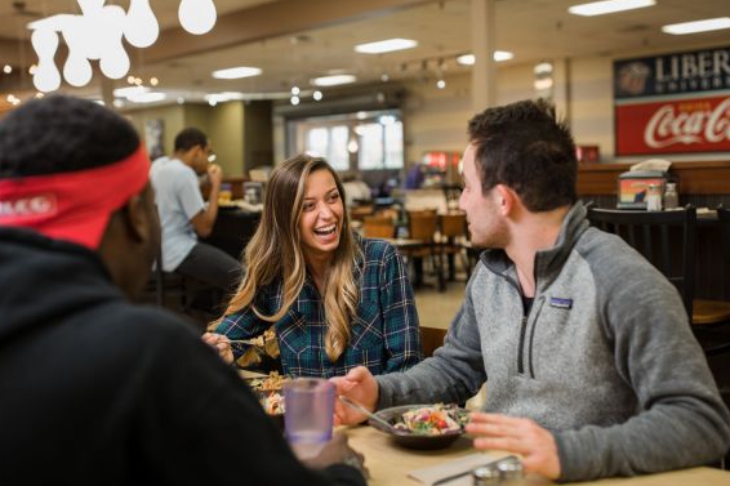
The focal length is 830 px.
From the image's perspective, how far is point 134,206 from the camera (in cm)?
102

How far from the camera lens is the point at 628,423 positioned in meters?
1.47

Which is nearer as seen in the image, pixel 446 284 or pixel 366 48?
pixel 446 284

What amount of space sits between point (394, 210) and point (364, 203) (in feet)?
6.43

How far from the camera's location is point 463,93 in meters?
16.5

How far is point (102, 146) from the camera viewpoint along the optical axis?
3.15ft

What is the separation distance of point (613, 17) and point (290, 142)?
36.0 feet

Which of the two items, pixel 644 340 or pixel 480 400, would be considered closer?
pixel 644 340

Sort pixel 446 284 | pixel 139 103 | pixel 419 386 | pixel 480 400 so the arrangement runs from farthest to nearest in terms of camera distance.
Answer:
pixel 139 103
pixel 446 284
pixel 480 400
pixel 419 386

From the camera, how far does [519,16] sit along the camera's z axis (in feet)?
34.5

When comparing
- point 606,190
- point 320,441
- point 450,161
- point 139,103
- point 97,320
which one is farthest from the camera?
point 139,103

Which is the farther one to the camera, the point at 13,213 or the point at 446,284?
the point at 446,284

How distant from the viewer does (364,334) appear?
2.50 m

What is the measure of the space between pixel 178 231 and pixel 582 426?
14.1 ft

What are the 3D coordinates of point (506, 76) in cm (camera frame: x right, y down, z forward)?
(267, -314, 1572)

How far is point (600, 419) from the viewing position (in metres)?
1.64

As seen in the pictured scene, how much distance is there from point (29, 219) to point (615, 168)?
5.05 metres

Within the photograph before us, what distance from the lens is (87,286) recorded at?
34.4 inches

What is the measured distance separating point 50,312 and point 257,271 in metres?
1.75

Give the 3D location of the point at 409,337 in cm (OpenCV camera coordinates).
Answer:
(13, 28, 248)

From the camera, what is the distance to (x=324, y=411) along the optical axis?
1482 millimetres

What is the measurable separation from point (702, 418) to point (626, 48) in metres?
13.0

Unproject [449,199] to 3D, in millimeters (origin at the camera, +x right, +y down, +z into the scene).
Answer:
(1211, -630, 11970)
